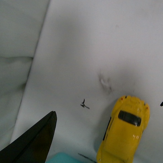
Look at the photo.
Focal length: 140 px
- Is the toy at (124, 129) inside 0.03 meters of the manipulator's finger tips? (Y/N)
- N.
